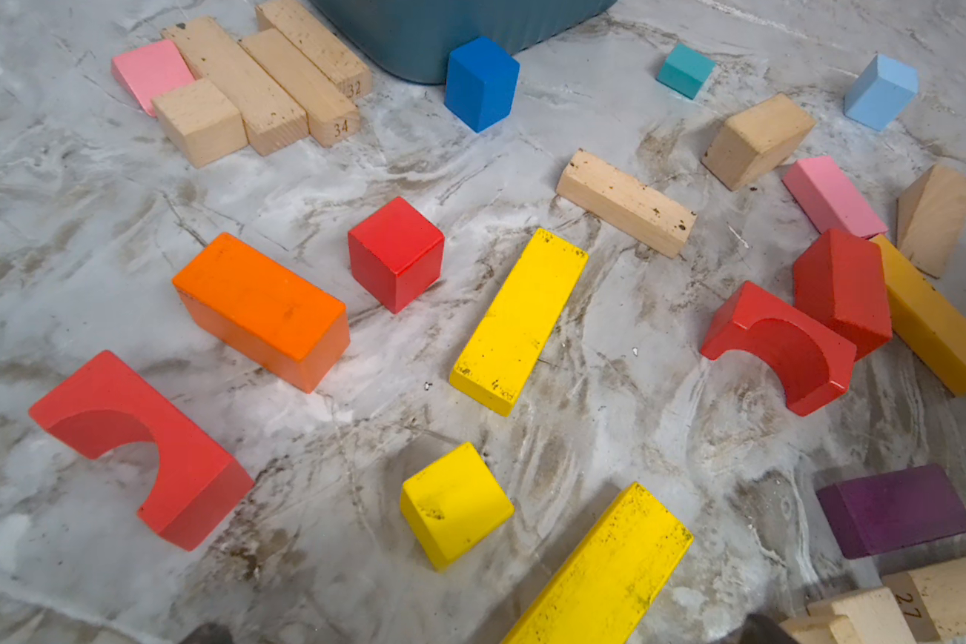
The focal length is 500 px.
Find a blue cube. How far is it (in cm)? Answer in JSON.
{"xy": [884, 90], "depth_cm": 34.5}
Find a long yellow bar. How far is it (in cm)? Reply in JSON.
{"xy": [938, 333], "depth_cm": 25.9}
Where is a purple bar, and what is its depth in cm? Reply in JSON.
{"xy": [898, 509], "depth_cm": 20.8}
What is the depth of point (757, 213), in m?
0.298
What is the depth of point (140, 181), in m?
0.231
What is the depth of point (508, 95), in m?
0.281
